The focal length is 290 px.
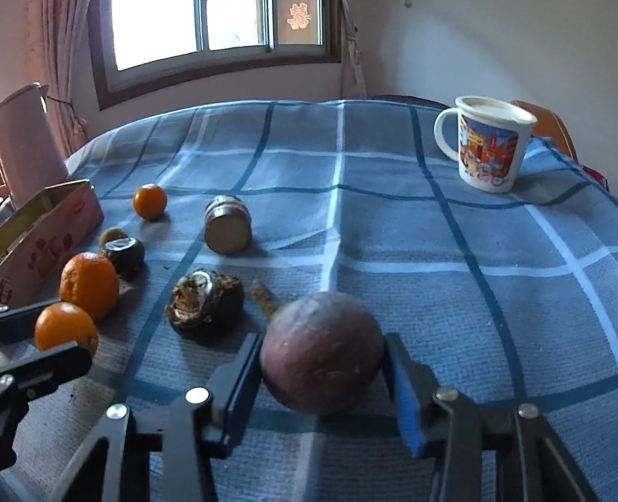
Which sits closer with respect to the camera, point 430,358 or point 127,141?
point 430,358

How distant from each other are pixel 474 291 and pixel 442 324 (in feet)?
0.130

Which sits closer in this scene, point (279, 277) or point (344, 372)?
point (344, 372)

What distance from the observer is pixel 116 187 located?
33.2 centimetres

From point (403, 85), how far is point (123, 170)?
2.434 metres

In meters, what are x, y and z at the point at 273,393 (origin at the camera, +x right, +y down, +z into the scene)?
(-0.013, 0.051, 0.094)

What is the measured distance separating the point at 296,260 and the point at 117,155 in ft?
1.375

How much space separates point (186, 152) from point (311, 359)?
1.235ft

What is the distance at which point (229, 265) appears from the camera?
18.9 centimetres

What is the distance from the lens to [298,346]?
90 mm

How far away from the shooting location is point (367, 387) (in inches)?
3.69

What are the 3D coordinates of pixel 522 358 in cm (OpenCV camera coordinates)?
(11.7, 5.8, 11.6)

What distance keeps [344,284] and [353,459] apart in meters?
0.099

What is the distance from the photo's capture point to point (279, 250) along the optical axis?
0.652ft

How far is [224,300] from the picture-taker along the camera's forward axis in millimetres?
139

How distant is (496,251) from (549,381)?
115 millimetres

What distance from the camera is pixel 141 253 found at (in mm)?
186

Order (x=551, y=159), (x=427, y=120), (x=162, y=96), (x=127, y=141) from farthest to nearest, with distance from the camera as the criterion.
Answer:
(x=162, y=96), (x=127, y=141), (x=427, y=120), (x=551, y=159)

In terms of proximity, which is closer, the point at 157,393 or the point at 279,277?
the point at 157,393

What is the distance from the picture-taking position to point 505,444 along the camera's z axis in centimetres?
5.3

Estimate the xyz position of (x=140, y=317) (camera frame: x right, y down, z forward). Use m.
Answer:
(-0.107, 0.040, 0.154)

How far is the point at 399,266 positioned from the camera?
0.182m

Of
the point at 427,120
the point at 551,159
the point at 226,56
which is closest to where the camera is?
the point at 551,159
